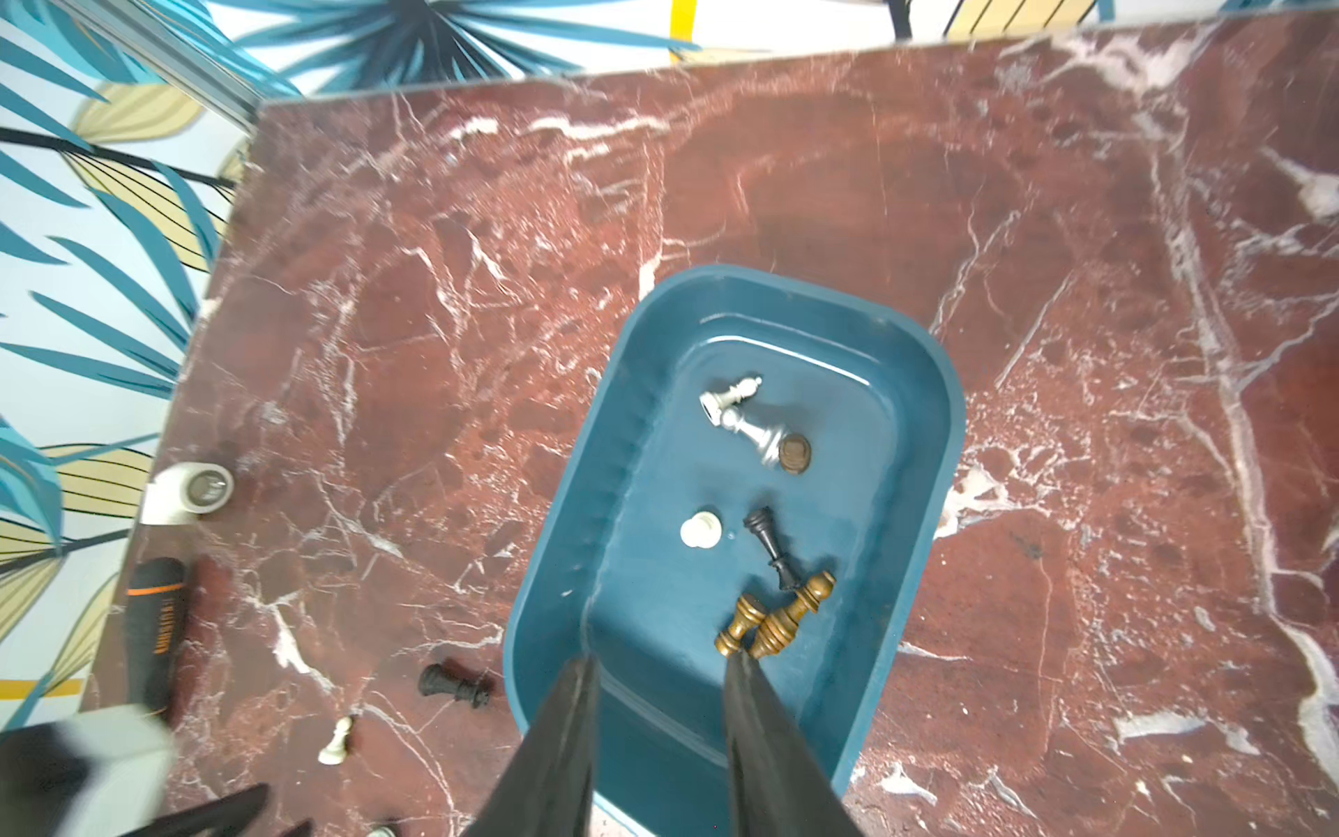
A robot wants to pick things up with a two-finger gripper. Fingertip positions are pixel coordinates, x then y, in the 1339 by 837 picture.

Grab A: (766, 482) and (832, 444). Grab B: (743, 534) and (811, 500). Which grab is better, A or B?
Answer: A

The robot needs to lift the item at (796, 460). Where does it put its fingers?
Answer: [[761, 461], [831, 450]]

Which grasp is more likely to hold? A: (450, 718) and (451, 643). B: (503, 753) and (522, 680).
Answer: A

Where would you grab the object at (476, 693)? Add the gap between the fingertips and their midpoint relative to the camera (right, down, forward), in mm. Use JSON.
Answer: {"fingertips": [[453, 716], [467, 658]], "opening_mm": 34, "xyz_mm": [-130, 170, 311]}

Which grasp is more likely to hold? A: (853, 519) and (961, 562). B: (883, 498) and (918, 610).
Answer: A

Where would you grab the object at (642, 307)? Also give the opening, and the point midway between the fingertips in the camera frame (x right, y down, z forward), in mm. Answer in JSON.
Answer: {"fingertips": [[560, 454], [638, 492]], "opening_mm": 54, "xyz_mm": [-34, 33, 273]}

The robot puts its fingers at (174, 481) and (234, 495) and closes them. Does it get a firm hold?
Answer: Yes

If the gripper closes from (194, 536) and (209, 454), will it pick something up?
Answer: Yes

